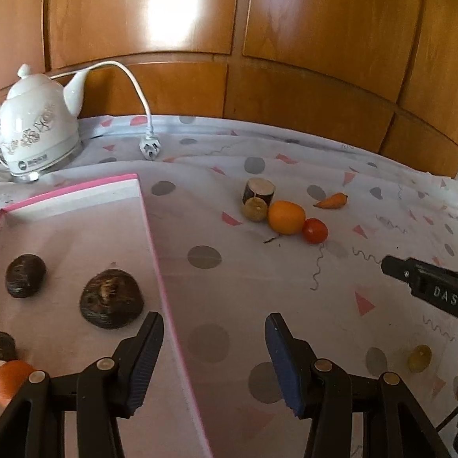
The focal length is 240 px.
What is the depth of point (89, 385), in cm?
6.1
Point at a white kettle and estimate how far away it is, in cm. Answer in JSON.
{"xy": [37, 139], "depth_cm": 26.3}
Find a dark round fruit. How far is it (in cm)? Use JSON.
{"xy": [111, 301], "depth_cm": 15.3}
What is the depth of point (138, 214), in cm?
24.8
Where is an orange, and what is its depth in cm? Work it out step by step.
Position in the image: (286, 218)
Opposite edges: (281, 234), (290, 201)
Size in pixels = √((290 - 281)² + (234 - 201)²) = 34 px
Actual size ≈ 3.6 cm
Depth = focal length × actual size / size in pixels = 240 × 3.6 / 34 = 25.4 cm
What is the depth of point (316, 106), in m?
0.40
